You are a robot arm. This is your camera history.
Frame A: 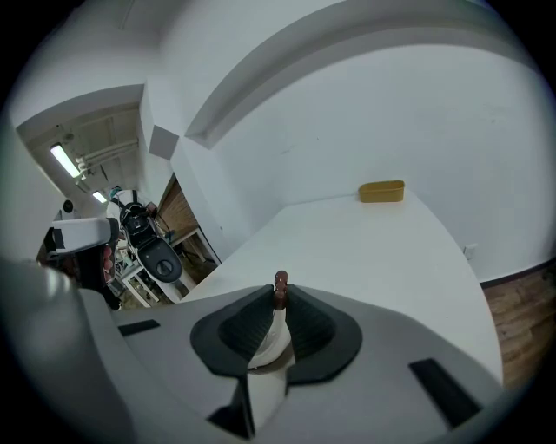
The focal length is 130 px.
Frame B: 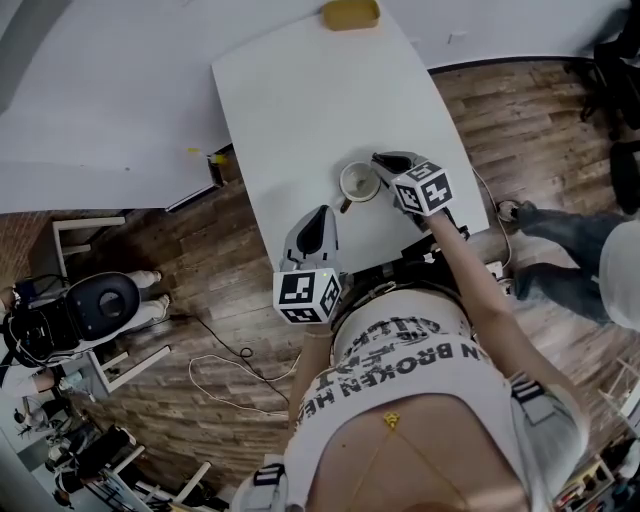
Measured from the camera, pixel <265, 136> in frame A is 0.631 meters away.
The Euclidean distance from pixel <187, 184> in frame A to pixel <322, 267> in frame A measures 1.172 meters.
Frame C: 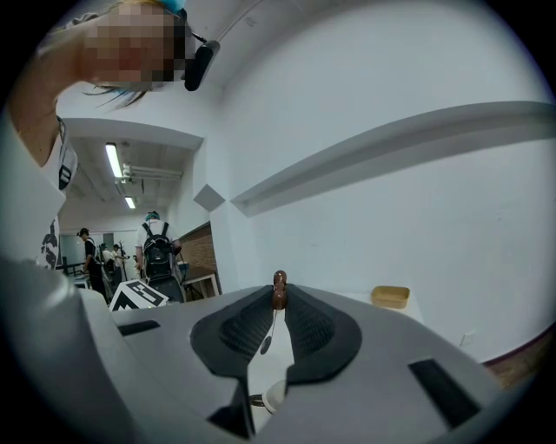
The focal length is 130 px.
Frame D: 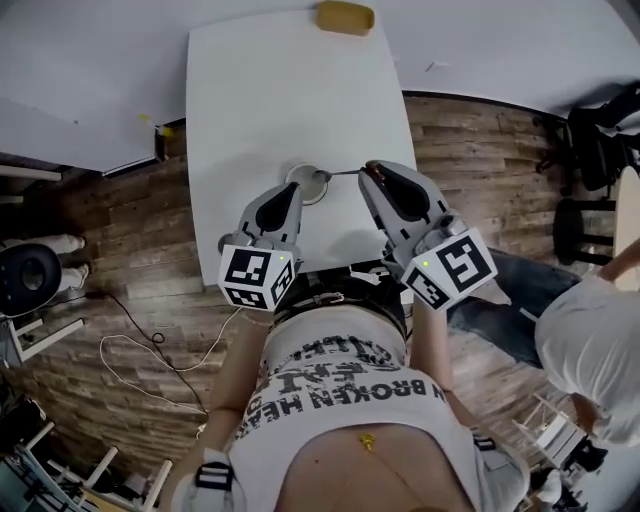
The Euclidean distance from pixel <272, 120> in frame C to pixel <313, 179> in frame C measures 0.488 meters.
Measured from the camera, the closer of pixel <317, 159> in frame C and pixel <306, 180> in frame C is pixel <317, 159> in frame C.
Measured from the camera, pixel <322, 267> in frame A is 0.264 meters away.
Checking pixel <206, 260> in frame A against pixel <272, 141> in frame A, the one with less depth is pixel <272, 141> in frame A.
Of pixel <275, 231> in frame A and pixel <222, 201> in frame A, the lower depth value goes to pixel <275, 231> in frame A.
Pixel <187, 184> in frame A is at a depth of 0.944 meters.
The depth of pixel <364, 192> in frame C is 0.581 meters.
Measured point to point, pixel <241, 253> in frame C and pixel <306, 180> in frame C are 0.764 meters apart.
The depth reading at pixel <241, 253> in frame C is 1.053 meters.
